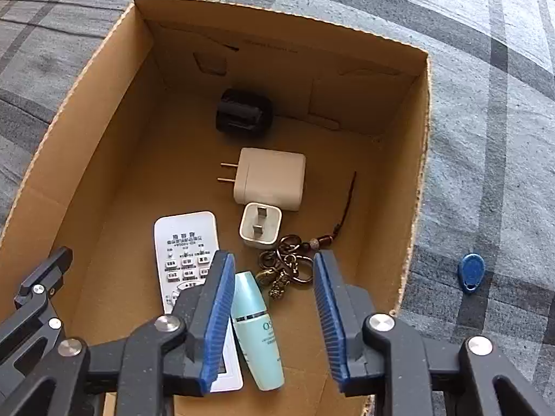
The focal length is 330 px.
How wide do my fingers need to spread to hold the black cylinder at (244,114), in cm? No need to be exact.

5 cm

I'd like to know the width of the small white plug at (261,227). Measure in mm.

27 mm

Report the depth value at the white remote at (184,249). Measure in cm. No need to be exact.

22 cm

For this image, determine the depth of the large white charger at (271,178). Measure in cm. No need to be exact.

24 cm

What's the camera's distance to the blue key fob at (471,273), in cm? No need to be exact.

24 cm

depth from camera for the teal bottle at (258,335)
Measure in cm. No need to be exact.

20 cm

